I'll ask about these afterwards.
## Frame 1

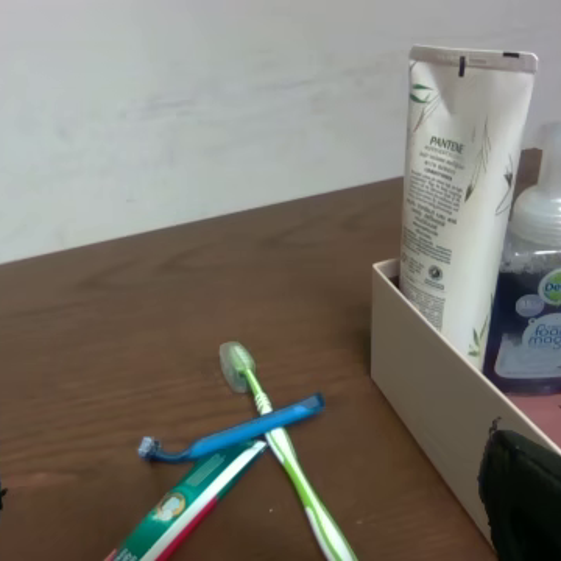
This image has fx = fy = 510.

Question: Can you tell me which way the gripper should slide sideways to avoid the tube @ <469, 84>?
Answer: Left

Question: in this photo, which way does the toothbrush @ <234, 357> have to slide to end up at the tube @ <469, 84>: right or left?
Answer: Right

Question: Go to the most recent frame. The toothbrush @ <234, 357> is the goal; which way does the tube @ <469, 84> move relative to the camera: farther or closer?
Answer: Farther

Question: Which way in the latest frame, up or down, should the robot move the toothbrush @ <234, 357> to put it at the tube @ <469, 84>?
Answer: Up

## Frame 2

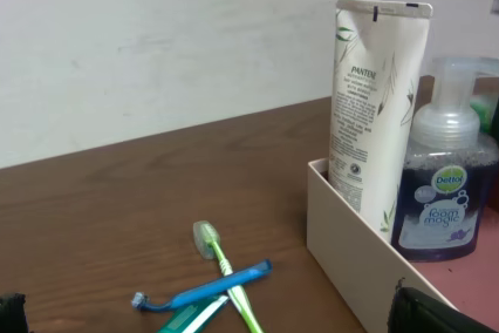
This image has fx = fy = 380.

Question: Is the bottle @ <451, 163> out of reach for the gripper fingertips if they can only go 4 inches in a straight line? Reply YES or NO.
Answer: YES

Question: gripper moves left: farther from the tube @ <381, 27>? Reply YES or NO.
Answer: YES

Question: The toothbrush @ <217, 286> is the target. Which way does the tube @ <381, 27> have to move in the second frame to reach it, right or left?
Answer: Left

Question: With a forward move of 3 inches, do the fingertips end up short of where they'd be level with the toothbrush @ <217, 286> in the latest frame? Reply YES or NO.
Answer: YES

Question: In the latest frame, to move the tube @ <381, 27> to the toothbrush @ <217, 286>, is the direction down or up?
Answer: Down

